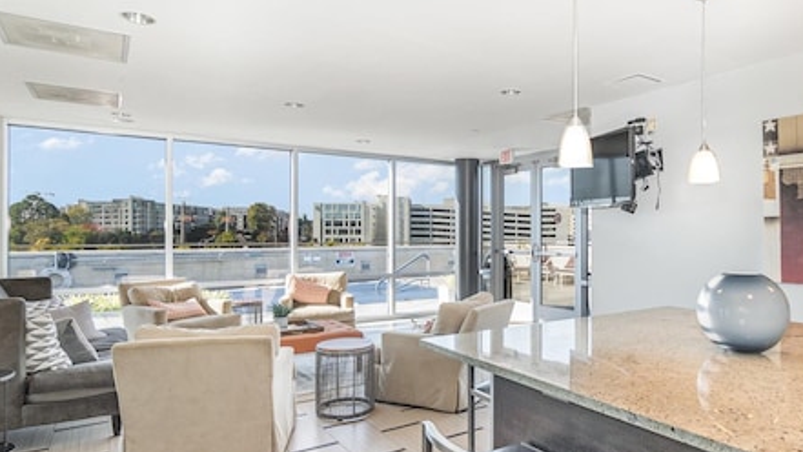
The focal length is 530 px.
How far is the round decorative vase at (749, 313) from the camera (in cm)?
174.1
